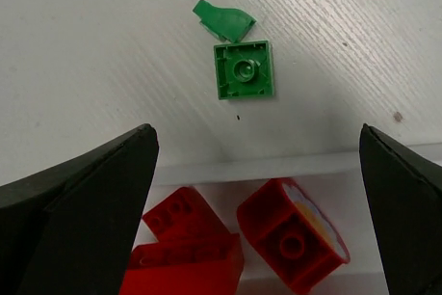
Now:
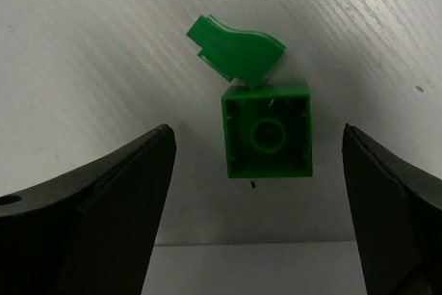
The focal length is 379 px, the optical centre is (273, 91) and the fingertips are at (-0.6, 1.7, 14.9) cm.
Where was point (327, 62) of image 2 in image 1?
[283, 29]
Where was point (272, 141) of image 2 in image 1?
[246, 73]
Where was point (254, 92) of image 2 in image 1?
[234, 43]
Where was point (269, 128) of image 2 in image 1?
[244, 65]
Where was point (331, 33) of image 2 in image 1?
[284, 10]
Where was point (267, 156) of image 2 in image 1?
[243, 83]
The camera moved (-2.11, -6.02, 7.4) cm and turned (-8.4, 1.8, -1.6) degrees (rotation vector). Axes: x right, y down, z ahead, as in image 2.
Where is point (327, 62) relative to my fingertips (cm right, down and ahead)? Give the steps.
In image 1: (283, 29)
Lens distortion: small
With the camera's turn undone = (283, 29) rotated by (8.4, -1.8, 1.6) degrees = (274, -30)
Disparity in y = -30 - 62 = -92 px
Pixels from centre = -30 - 91 = -121 px
Depth = (focal length * move down - pixels from centre * move ahead) / disparity = (379 * (-6.02) - (-121) * 7.4) / (-92) = (-2281.58 - (-895.4)) / (-92) = -1386.18 / (-92) = 15.1 cm
Right of the camera = (x - centre x) * depth / focal length = (327 - 273) * 15.1 / 379 = 2.2 cm
Down from the camera = (y - centre y) * depth / focal length = (62 - 91) * 15.1 / 379 = -1.2 cm
Offset = (right, down, depth) - fingertips = (2.2, -1.2, 15.1) - (-0.6, 1.7, 14.9) = (2.8, -2.9, 0.2) cm
If I closed now, would that point be between the fingertips? no
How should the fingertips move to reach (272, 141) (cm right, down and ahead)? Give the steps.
In image 1: (246, 73)
Lens distortion: small
With the camera's turn undone = (246, 73) rotated by (8.4, -1.8, 1.6) degrees = (235, 15)
Disparity in y = 15 - 141 = -126 px
Pixels from centre = 15 - 91 = -76 px
Depth = (focal length * move down - pixels from centre * move ahead) / disparity = (379 * (-6.02) - (-76) * 7.4) / (-126) = (-2281.58 - (-562.4)) / (-126) = -1719.18 / (-126) = 13.6 cm
Right of the camera = (x - centre x) * depth / focal length = (272 - 273) * 13.6 / 379 = 0.0 cm
Down from the camera = (y - centre y) * depth / focal length = (141 - 91) * 13.6 / 379 = 1.8 cm
Offset = (right, down, depth) - fingertips = (0.0, 1.8, 13.6) - (-0.6, 1.7, 14.9) = (0.6, 0.1, -1.3) cm
If I closed now, would that point be between the fingertips? yes
